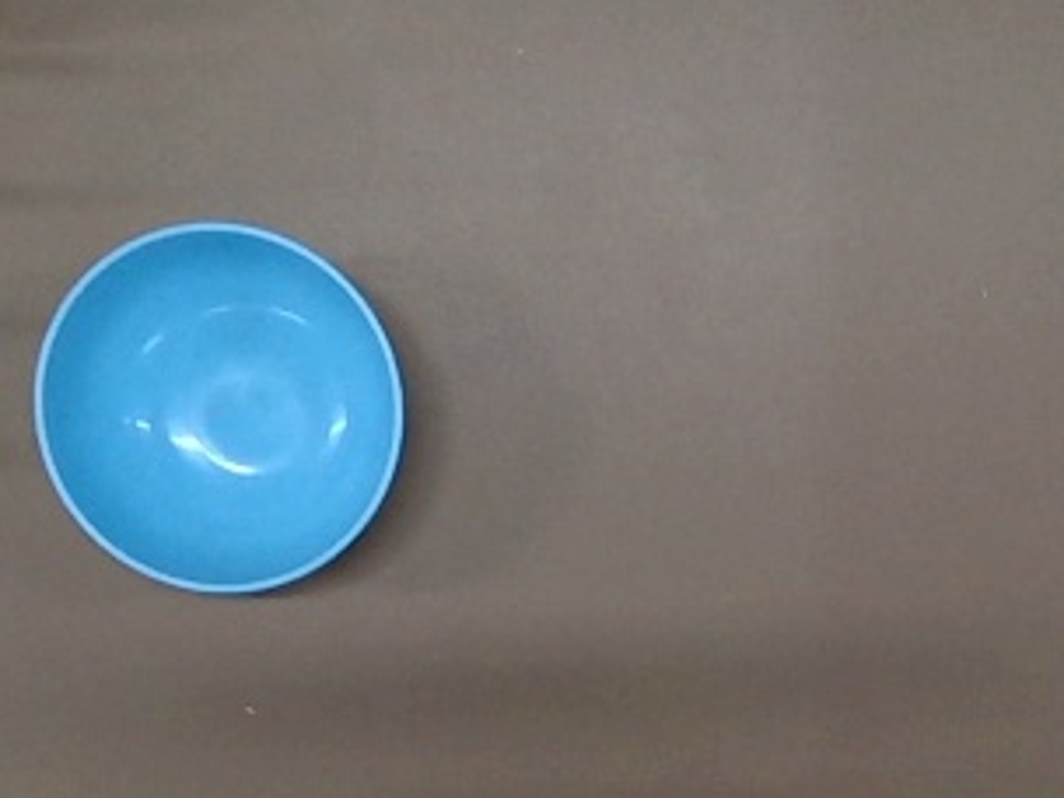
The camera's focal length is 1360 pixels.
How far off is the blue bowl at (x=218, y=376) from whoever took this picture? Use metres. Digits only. 0.535
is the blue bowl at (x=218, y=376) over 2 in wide yes
